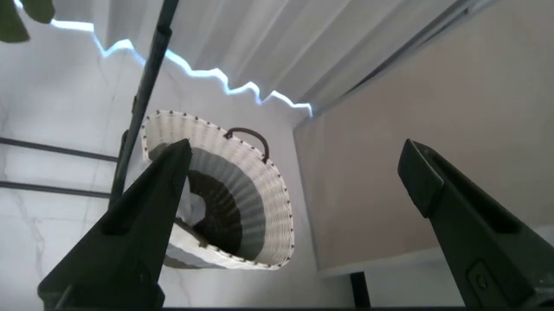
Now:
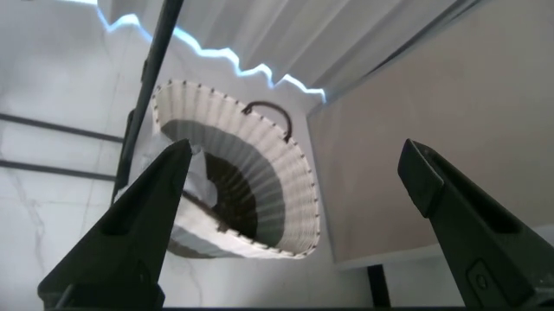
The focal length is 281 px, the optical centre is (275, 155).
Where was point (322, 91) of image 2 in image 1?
[309, 105]
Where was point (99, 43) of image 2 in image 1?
[95, 68]
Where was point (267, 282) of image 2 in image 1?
[253, 290]
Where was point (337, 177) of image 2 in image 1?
[320, 189]
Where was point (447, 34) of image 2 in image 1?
[417, 57]
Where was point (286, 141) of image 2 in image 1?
[264, 162]
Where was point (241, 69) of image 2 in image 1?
[230, 87]
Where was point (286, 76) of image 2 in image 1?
[274, 92]
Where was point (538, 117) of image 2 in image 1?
[494, 137]
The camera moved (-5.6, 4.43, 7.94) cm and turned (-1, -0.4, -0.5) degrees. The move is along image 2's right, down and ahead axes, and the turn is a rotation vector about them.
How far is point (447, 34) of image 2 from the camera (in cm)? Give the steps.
Match in image 1: (417, 57)
Lens distortion: small
Corrected for the turn = (417, 57) rotated by (1, 0.4, 0.5) degrees = (421, 52)
Disparity in x = 421 - 447 = -26 px
Pixels from centre = 421 - 275 = 146 px
Depth = (focal length * move right - pixels from centre * move ahead) / disparity = (281 * (-5.6) - 146 * 7.94) / (-26) = (-1573.6 - 1159.24) / (-26) = -2732.84 / (-26) = 105.1 cm
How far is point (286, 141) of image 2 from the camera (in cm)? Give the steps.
Match in image 1: (264, 162)
Lens distortion: small
Corrected for the turn = (264, 162) rotated by (1, 0.4, 0.5) degrees = (266, 157)
Disparity in x = 266 - 286 = -20 px
Pixels from centre = 266 - 275 = -9 px
Depth = (focal length * move right - pixels from centre * move ahead) / disparity = (281 * (-5.6) - (-9) * 7.94) / (-20) = (-1573.6 - (-71.46)) / (-20) = -1502.14 / (-20) = 75.1 cm
